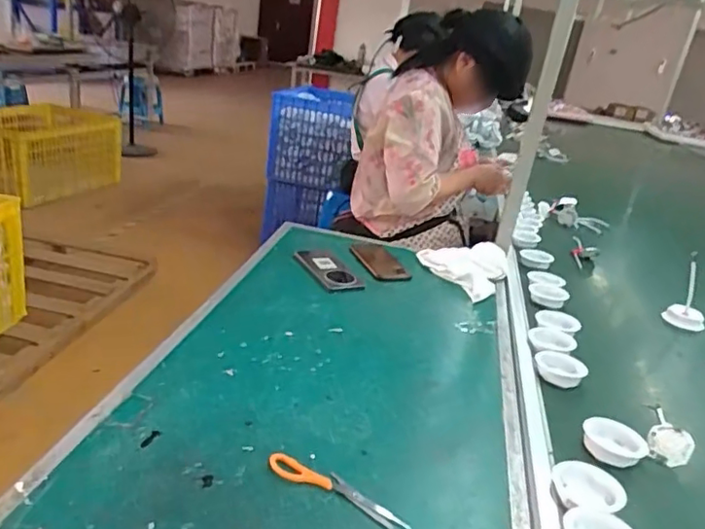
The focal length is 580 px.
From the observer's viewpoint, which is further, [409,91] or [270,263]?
[409,91]

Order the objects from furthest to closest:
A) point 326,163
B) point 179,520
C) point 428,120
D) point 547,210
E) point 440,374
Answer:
1. point 326,163
2. point 547,210
3. point 428,120
4. point 440,374
5. point 179,520

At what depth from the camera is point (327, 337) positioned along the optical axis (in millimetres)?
891

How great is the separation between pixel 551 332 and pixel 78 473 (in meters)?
0.72

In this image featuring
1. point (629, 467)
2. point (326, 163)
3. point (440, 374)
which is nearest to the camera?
point (629, 467)

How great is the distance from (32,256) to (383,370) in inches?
84.71

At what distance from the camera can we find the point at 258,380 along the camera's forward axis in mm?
768

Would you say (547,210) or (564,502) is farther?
(547,210)

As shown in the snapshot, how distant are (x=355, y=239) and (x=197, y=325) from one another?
0.50 m

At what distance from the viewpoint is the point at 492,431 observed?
0.73 metres

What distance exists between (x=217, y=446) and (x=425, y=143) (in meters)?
0.92

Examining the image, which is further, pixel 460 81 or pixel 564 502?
pixel 460 81

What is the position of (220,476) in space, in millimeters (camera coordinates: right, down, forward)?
(-138, 222, 597)

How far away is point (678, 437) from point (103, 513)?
2.156 ft

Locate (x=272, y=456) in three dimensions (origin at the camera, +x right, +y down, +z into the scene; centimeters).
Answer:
(-8.7, 20.9, 62.4)

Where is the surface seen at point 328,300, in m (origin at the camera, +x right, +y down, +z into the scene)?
(-0.042, 0.063, 0.999)

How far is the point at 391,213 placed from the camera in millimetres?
1432

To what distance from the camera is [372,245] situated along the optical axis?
4.265ft

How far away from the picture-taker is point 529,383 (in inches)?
33.43

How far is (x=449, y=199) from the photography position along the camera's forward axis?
1441 mm

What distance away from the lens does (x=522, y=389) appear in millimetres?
835

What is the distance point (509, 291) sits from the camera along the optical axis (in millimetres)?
1161

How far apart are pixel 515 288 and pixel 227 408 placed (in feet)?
2.27
